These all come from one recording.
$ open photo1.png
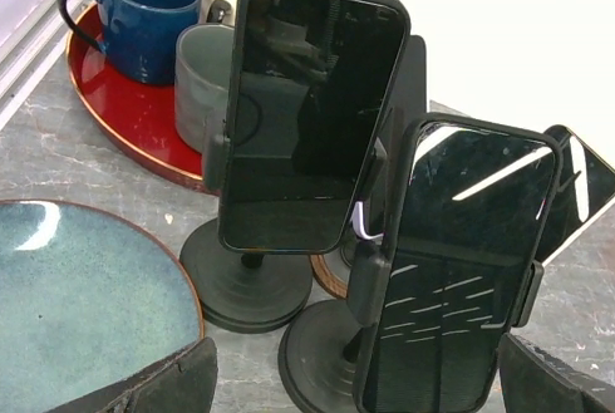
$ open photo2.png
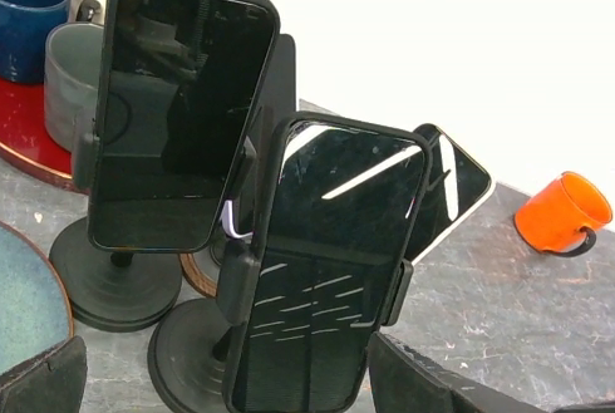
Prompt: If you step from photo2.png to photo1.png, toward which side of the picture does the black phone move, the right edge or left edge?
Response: right edge

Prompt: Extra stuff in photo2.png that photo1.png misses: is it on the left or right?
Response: right

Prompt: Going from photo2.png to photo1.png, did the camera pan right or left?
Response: left

